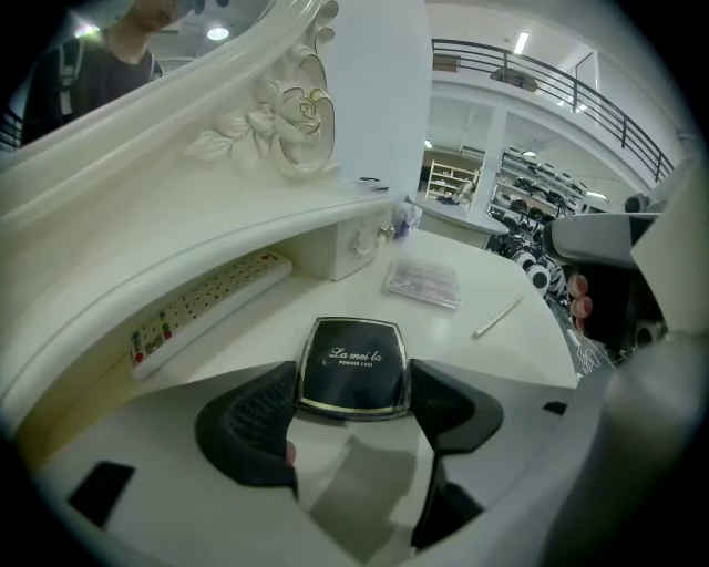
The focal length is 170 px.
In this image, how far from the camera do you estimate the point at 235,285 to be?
0.463 feet

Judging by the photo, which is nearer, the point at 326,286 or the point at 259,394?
the point at 259,394

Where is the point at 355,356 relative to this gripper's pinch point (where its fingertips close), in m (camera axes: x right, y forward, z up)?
(-0.007, -0.005, 0.004)

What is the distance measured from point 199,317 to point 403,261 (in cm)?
24.3

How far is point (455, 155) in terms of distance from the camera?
9.904ft

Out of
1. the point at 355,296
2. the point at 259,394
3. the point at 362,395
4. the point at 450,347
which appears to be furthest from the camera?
the point at 355,296

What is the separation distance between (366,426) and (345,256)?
153 mm

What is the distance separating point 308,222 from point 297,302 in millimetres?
89

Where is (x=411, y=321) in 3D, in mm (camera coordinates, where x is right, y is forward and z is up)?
(55, 151, -38)

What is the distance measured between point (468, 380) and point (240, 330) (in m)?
0.165

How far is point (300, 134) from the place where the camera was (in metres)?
0.173

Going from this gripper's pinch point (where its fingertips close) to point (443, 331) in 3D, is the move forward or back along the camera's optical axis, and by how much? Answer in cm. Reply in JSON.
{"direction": "forward", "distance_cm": 3.3}

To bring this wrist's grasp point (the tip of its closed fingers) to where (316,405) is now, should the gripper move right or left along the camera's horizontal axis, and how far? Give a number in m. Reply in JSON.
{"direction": "left", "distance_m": 0.031}

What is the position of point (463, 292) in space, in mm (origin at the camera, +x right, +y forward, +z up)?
(142, 193, -15)

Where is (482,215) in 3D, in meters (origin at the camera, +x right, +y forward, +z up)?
(0.828, 0.880, 0.424)

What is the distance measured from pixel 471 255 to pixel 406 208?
16.4cm

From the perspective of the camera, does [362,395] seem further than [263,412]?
Yes

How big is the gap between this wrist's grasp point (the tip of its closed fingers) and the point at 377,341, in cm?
1.4

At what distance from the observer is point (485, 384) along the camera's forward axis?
2.29 inches

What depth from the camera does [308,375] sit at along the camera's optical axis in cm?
9.9

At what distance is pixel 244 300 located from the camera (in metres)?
0.145

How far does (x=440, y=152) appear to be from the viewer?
10.244 ft

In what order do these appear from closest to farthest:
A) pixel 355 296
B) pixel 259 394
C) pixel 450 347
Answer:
pixel 259 394, pixel 450 347, pixel 355 296

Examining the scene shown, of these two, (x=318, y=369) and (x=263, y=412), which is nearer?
(x=263, y=412)

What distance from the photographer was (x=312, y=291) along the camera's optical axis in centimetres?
17.6

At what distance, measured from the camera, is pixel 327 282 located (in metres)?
0.189

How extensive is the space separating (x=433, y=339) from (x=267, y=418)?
13.6 centimetres
